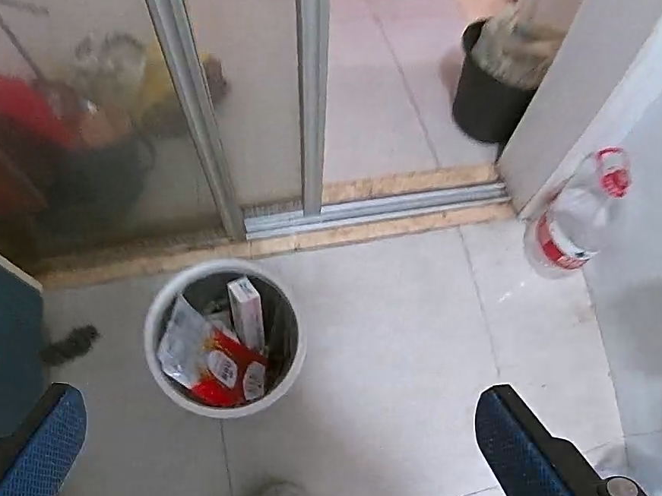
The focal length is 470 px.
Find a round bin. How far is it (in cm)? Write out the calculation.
Location: (204, 281)
Edge pixels: (148, 366), (297, 314)
Size in the image = √((297 - 148)² + (366 - 314)²) = 158 px
Real size ≈ 24.6 cm
Distance from the camera = focal length × real size / size in the image = 470 × 24.6 / 158 = 73.2 cm
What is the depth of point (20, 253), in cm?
98.6
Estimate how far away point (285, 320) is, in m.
0.754
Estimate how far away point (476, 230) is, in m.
1.013
